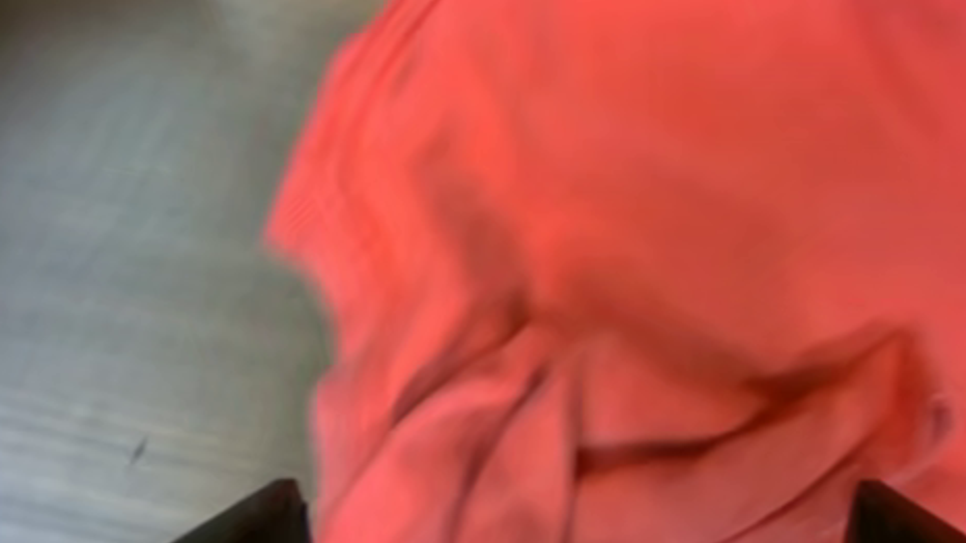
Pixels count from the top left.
Tell me the along-axis distance from the gripper's tips to the red cloth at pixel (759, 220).
Answer:
For the fingertips to be even with the red cloth, the arm must advance 13.6 cm.
From the wrist camera, does the red cloth show up left or right of the gripper?
Answer:
Horizontally, the red cloth is offset from the gripper to the right.
